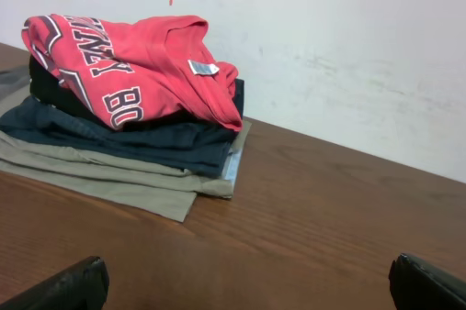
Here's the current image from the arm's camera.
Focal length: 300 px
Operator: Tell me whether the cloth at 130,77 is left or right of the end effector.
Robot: Left
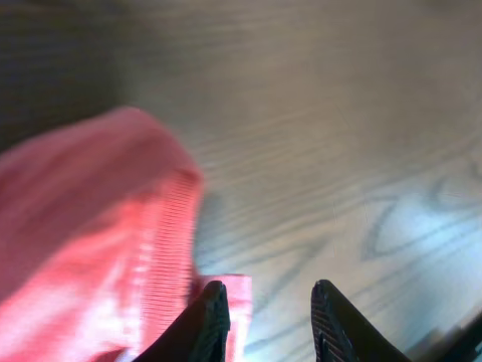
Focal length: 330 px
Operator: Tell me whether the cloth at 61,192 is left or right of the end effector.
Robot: Left
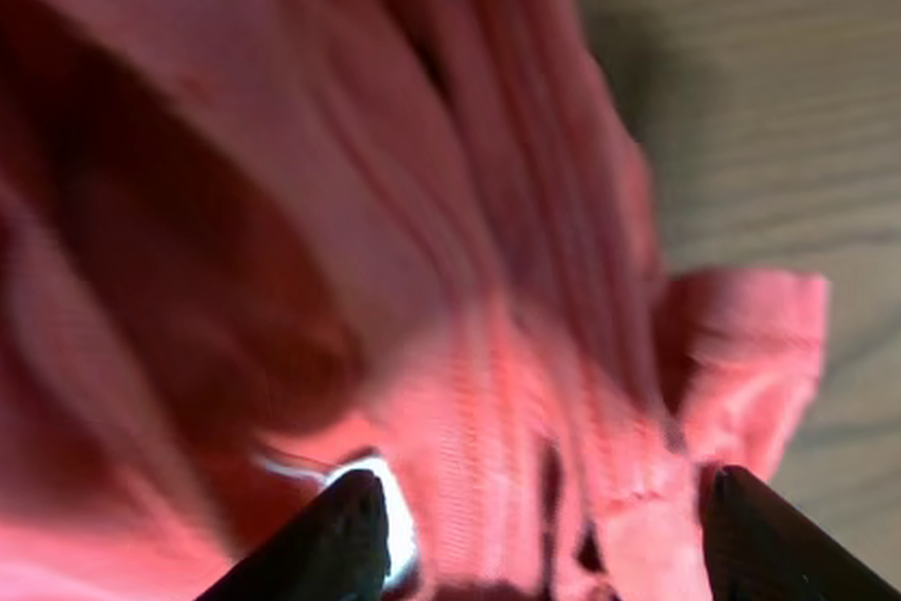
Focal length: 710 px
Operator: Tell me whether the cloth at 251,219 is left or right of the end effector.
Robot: Left
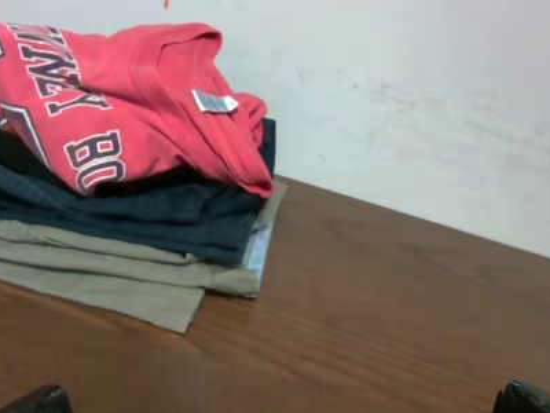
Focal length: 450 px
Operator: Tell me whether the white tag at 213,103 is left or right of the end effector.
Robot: Left
